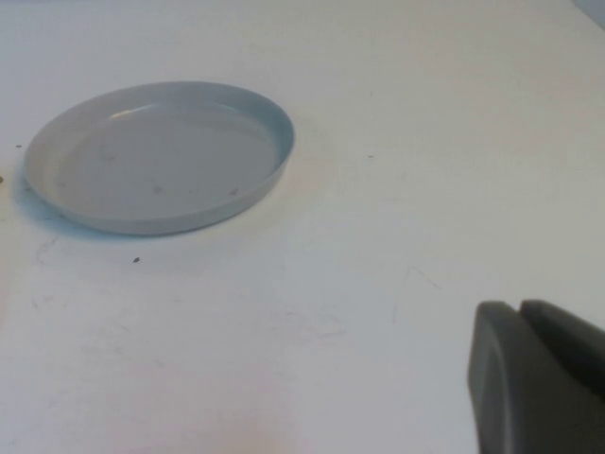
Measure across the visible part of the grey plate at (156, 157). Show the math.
Actual size ≈ 18.7 cm
Edge pixels: (24, 158), (288, 158)
Apparent size = 288 − 24 = 264 px
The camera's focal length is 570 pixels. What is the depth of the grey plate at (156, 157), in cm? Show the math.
Distance = focal length × actual size / apparent size = 570 × 18.7 / 264 = 40.4 cm
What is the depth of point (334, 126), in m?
0.469
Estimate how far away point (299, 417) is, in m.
0.262
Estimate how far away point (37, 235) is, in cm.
36.1
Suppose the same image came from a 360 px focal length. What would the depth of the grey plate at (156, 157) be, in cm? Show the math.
Distance = focal length × actual size / apparent size = 360 × 18.7 / 264 = 25.5 cm
